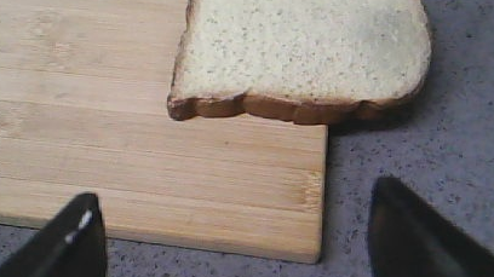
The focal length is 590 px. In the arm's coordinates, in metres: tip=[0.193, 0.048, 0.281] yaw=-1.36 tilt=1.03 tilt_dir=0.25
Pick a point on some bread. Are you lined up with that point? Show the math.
Bread: pixel (297, 41)
Where the gripper would land if lowered vertically: below the picture
Error right in the picture ≈ 0.024 m
Error up in the picture ≈ 0.169 m
Picture right, in the arm's axes = (cos(yaw), sin(yaw)) = (cos(-1.36), sin(-1.36)) = (0.209, -0.978)
Picture up, in the arm's axes = (-sin(yaw), cos(yaw)) = (0.978, 0.209)
Move = error right × picture right + error up × picture up = 0.024 × (0.209, -0.978) + 0.169 × (0.978, 0.209) = (0.170, 0.012) m
New position = tip + move = (0.193, 0.048) + (0.170, 0.012) = (0.363, 0.060) m
Length of the move = √(0.170² + 0.012²) = 0.170 m
Lined up (within 0.02 m)? 0.170 ≥ 0.02, so no
